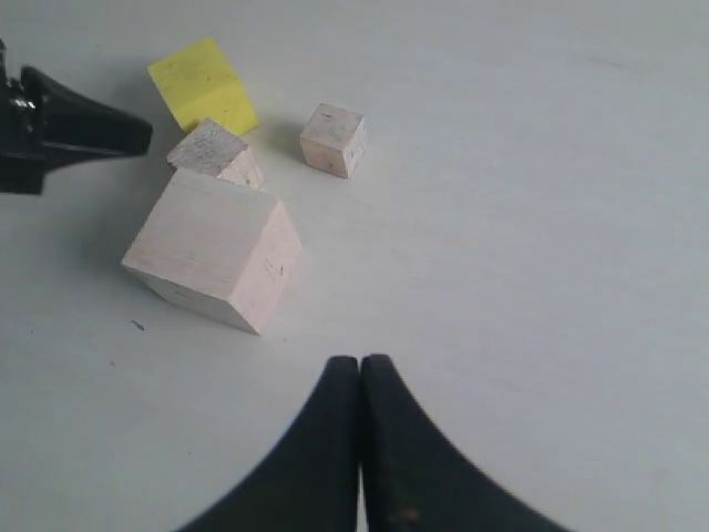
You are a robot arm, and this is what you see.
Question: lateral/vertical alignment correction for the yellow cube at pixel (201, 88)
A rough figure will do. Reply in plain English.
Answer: Lining up the fingers on the yellow cube at pixel (201, 88) means moving them 0.12 m left and 0.04 m up.

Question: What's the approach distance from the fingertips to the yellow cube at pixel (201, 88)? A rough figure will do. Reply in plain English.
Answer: Projected onto the approach axis, the distance from the fingertips to the yellow cube at pixel (201, 88) comes to 0.36 m.

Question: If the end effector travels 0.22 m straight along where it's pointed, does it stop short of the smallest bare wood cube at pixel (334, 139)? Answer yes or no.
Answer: Yes

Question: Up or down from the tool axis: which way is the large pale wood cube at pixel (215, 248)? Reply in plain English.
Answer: In the end effector's frame, the vertical direction toward the large pale wood cube at pixel (215, 248) is down.

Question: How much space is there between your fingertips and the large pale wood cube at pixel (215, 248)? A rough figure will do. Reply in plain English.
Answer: The straight-line distance between the gripper tips and the large pale wood cube at pixel (215, 248) is 0.25 m.

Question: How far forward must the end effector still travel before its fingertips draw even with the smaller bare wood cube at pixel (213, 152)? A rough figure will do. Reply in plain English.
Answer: The approach-axis offset between the TCP and the smaller bare wood cube at pixel (213, 152) is 0.31 m.

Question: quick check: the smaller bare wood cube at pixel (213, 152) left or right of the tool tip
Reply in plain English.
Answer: The side of the gripper that the smaller bare wood cube at pixel (213, 152) is on is the left.

